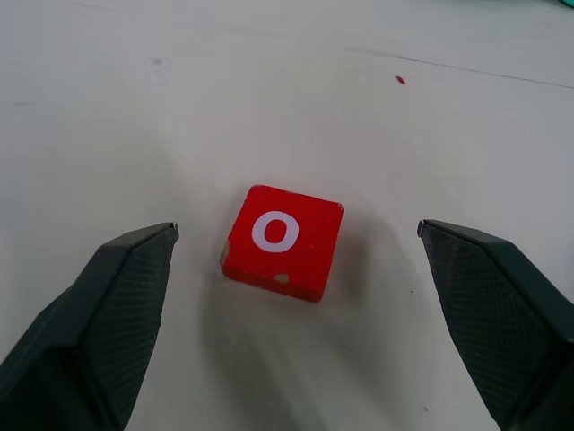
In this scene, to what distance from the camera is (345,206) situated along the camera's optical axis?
0.13 m

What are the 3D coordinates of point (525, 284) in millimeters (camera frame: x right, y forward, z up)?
(44, 63, -13)

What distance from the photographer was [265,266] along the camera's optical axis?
101mm

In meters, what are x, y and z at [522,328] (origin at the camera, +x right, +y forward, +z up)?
(0.042, 0.061, -0.020)

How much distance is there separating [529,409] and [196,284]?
87mm

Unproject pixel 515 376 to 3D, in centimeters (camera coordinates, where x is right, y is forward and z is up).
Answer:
(4.2, 6.3, -2.9)

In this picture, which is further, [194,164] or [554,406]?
[194,164]

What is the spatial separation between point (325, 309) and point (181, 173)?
72mm

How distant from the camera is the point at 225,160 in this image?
13.6 centimetres

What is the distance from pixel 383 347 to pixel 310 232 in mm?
39

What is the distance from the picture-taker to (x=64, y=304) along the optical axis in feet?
0.20

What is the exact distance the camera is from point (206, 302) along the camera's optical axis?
10.8 centimetres

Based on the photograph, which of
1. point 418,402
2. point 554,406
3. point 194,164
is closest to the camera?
point 554,406

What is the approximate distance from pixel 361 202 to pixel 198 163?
0.06 metres

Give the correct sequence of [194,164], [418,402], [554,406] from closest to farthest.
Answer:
[554,406]
[418,402]
[194,164]

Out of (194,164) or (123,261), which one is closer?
(123,261)

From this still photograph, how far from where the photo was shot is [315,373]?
0.10m

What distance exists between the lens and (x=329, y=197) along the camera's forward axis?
12.9cm

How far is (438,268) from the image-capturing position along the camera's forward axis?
0.299ft

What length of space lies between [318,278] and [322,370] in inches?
1.00

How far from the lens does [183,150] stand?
0.14 metres

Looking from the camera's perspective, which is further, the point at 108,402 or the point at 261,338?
the point at 261,338

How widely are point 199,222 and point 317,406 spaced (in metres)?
0.07
